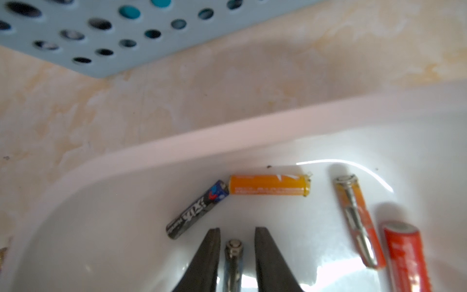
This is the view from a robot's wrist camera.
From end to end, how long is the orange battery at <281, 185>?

The object referred to as the orange battery at <281, 185> is roughly 44 mm long.

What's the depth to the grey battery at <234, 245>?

Along the camera's viewing axis, the grey battery at <234, 245> is 96 mm out.

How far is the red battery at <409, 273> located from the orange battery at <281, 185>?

Measured in 3D, the distance from the red battery at <409, 273> to the orange battery at <281, 185> is 73 mm.

